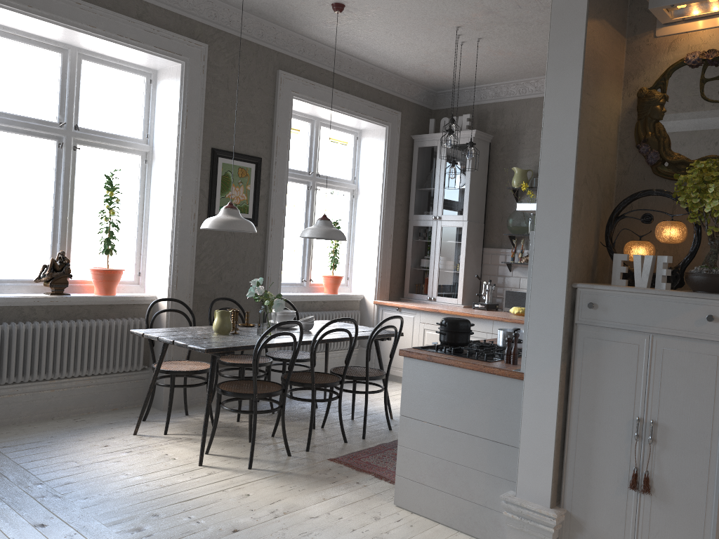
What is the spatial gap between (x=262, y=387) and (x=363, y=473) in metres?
0.86

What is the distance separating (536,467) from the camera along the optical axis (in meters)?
2.80

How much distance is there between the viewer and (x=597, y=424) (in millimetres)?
2668

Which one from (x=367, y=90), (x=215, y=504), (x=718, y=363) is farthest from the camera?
(x=367, y=90)

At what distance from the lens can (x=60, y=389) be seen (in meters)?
4.57

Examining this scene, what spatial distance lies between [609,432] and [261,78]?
4.28 meters

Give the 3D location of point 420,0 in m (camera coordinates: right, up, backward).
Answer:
(0.26, 2.04, -4.70)

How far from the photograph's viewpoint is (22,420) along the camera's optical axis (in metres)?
4.40

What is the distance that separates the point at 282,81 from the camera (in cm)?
568

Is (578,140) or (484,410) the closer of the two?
(578,140)

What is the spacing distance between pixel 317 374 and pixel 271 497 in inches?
52.6

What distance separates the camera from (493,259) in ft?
22.5

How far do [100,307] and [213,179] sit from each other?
135 centimetres

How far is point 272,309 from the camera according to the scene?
4367 mm

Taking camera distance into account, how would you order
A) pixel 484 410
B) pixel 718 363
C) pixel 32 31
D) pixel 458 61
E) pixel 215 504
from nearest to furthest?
pixel 718 363, pixel 484 410, pixel 215 504, pixel 32 31, pixel 458 61

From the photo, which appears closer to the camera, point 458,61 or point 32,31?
point 32,31

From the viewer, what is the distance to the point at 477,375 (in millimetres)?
3066

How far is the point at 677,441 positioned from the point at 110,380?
407 centimetres

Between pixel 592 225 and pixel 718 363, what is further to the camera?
pixel 592 225

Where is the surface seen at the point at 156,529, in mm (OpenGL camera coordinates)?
(-1078, -1222, -2922)

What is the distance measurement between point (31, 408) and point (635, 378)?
406cm

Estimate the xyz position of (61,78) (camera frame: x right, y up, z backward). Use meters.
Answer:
(-2.42, 1.42, -4.63)

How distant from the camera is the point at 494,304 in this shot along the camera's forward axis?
655 cm
